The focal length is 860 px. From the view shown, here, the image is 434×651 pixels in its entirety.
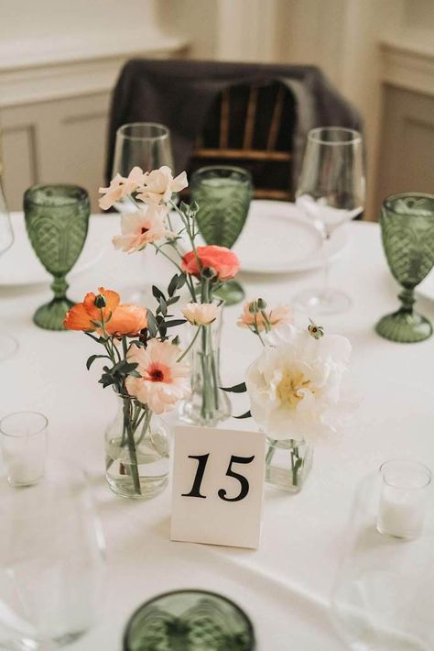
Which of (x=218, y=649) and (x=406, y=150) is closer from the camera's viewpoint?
(x=218, y=649)

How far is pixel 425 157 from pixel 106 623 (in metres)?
2.26

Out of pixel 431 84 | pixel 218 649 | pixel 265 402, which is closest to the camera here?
pixel 218 649

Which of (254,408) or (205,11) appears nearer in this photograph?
(254,408)

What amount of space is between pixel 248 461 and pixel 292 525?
0.35 feet

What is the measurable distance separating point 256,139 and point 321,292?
0.86 metres

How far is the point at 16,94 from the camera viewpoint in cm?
264

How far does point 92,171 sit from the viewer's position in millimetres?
2912

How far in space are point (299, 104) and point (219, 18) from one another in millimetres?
819

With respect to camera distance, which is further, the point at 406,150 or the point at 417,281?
the point at 406,150

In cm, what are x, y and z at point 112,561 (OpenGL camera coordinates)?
(-10, -23, -83)

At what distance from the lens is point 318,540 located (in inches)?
33.9

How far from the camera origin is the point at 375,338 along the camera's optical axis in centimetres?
128

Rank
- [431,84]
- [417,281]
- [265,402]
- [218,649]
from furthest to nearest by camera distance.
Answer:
[431,84] > [417,281] > [265,402] > [218,649]

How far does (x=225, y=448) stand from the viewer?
822mm

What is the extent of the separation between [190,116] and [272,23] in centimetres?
87

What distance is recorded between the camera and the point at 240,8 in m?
2.72

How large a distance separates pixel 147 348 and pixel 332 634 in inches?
11.8

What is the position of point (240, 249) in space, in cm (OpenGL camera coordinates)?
(4, 13, -153)

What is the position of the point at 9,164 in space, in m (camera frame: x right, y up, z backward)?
(-0.65, 0.51, -2.73)

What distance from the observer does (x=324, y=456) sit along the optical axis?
3.28ft

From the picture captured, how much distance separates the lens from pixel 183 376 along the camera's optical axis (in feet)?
2.63

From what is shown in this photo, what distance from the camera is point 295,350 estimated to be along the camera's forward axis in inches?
30.8
